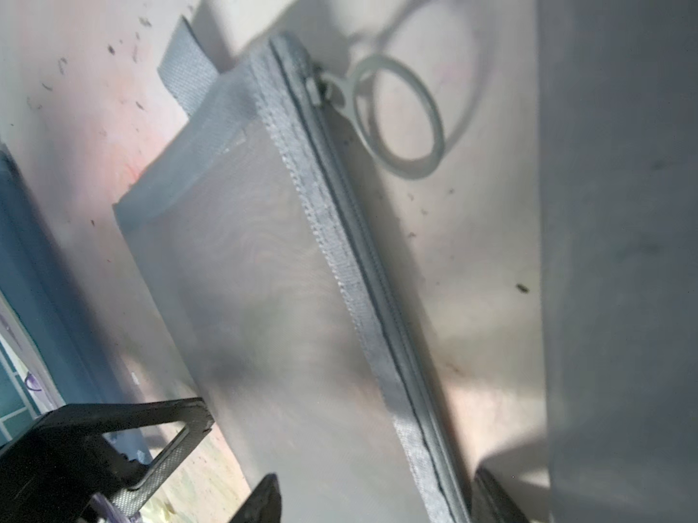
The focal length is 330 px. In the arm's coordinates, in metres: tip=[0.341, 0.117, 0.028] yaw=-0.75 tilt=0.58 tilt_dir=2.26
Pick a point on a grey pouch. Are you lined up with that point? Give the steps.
Grey pouch: at (293, 343)
Going straight down, the gripper lands at: (396, 444)
Offset right in the picture ≈ -0.041 m
Offset up in the picture ≈ 0.025 m
Picture right, in the arm's axes = (cos(yaw), sin(yaw)) = (cos(-0.75), sin(-0.75)) = (0.732, -0.682)
Picture up, in the arm's axes = (-sin(yaw), cos(yaw)) = (0.682, 0.732)
Move = offset right * picture right + offset up * picture up = -0.041 * (0.732, -0.682) + 0.025 * (0.682, 0.732) = (-0.013, 0.046) m
Target = tip + move = (0.341, 0.117) + (-0.013, 0.046) = (0.328, 0.163) m
Length of the move = sqrt((-0.013)^2 + 0.046^2) = 0.048 m
Lined up (within 0.02 m)? 0.048 >= 0.02, so no
